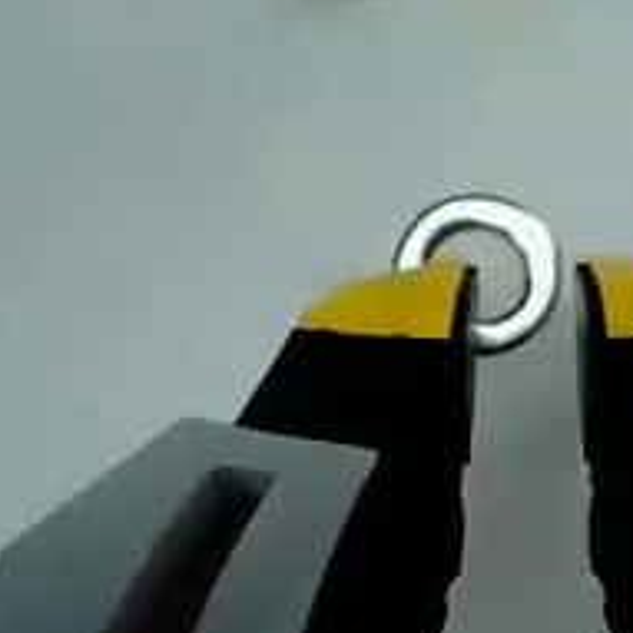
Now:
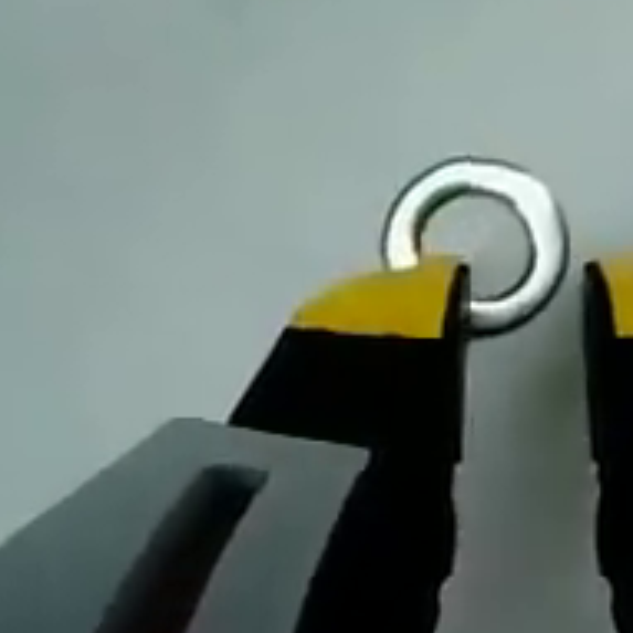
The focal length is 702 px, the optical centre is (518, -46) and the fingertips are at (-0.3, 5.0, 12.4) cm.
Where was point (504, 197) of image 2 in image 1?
[503, 232]
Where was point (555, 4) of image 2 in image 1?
[565, 64]
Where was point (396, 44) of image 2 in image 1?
[417, 90]
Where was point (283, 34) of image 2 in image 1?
[313, 74]
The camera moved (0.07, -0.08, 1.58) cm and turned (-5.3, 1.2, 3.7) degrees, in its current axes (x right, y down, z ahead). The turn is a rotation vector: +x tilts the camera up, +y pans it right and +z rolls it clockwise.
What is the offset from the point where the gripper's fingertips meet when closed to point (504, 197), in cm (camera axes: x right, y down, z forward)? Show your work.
In image 1: (503, 232)
Lens distortion: too large to triangulate
Estimated depth ≈ 13.6 cm
Right of the camera ≈ -0.3 cm
Down from the camera ≈ 4.9 cm
Offset = (right, down, depth) - fingertips = (-0.3, 4.9, 13.6) - (-0.3, 5.0, 12.4) = (0.0, -0.1, 1.2) cm
Between the fingers? maybe
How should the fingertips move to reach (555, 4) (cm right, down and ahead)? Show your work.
In image 1: (565, 64)
Lens distortion: small
Corrected for the turn = (565, 64) rotated by (5.3, -1.2, -3.7) degrees = (555, -5)
Shift in y = -5 - 4 = -9 px, too small to triangulate
Estimated depth ≈ 15.8 cm
Right of the camera = (x - centre x) · depth / focal length = (555 - 518) · 15.8 / 702 = 0.8 cm
Down from the camera = (y - centre y) · depth / focal length = (4 - (-46)) · 15.8 / 702 = 1.1 cm
Offset = (right, down, depth) - fingertips = (0.8, 1.1, 15.8) - (-0.3, 5.0, 12.4) = (1.1, -3.9, 3.4) cm
Between the fingers? no
